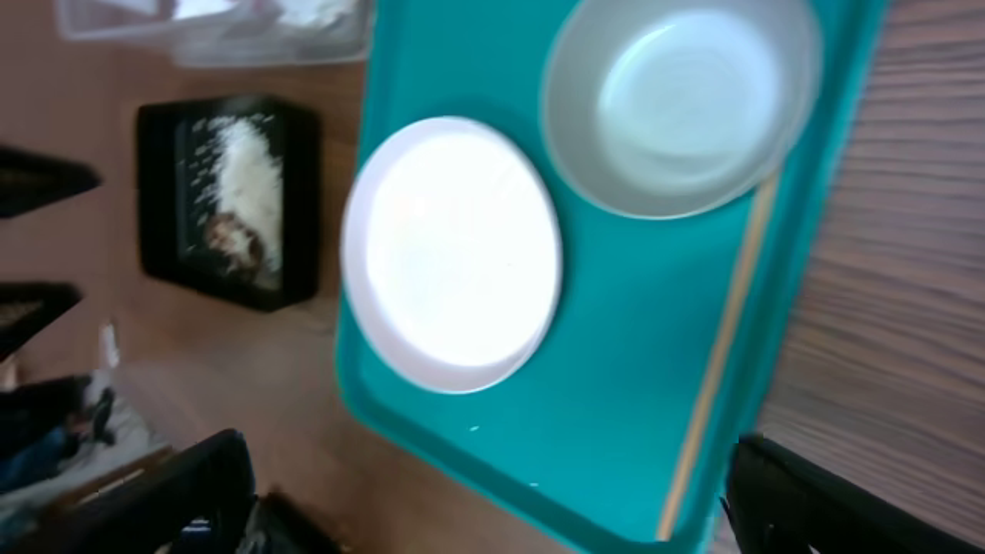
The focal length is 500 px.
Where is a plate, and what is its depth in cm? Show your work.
Pixel: (450, 254)
Edge pixels: (452, 117), (452, 393)
Apparent span = 393 - 117 = 276 px
Actual span ≈ 19.1 cm
Depth = focal length * actual span / apparent span = 500 * 19.1 / 276 = 34.6 cm
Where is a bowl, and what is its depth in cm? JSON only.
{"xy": [682, 100], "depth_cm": 25.9}
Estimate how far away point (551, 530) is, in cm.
32.0
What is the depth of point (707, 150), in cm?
25.5
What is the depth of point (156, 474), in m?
0.073
